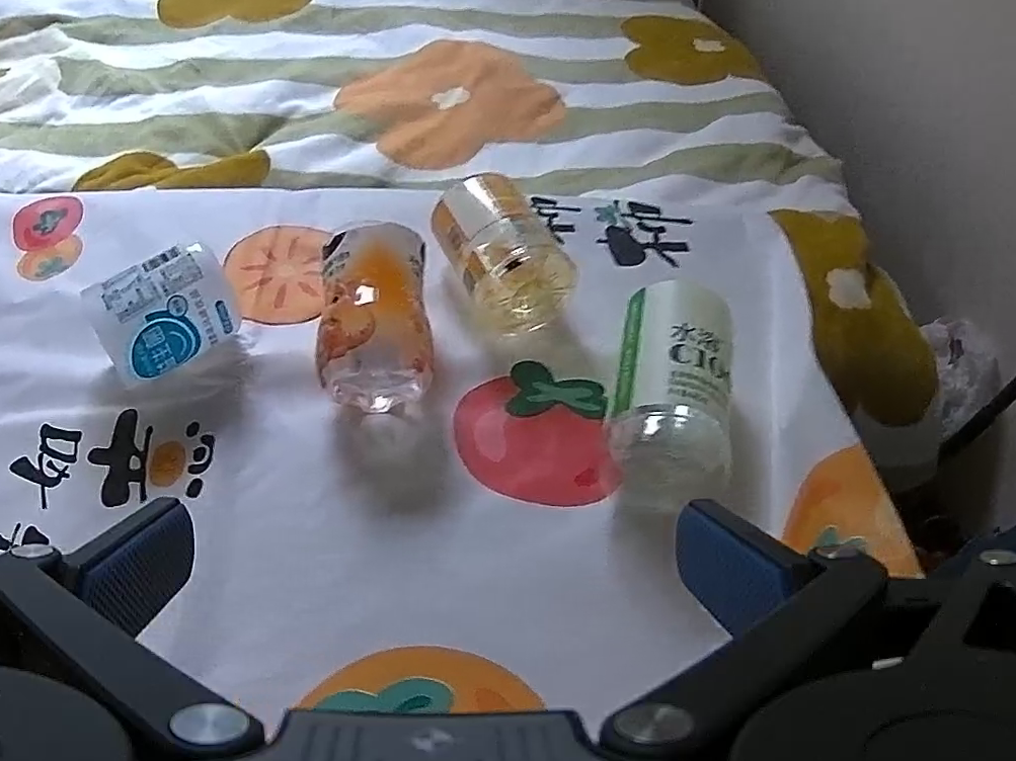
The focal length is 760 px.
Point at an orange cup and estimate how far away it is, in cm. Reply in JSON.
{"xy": [374, 325], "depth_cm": 36.1}
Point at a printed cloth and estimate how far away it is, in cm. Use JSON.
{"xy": [317, 513], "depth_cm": 35.8}
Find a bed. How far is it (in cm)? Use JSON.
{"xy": [317, 37], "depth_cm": 103.5}
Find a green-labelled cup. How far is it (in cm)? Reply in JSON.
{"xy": [672, 378], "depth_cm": 33.9}
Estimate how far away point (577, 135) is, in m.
0.878
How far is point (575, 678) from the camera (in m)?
0.303
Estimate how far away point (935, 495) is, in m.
0.803
